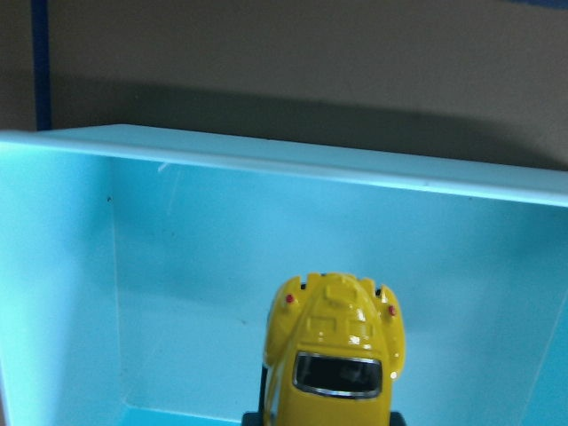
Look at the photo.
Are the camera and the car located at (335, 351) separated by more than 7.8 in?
no

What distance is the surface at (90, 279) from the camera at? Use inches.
~9.7 in

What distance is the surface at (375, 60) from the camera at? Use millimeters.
~222 mm

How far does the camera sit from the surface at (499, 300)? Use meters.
~0.259 m

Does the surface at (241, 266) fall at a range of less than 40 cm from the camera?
yes

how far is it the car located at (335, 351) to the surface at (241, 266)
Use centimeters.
~14.9 cm

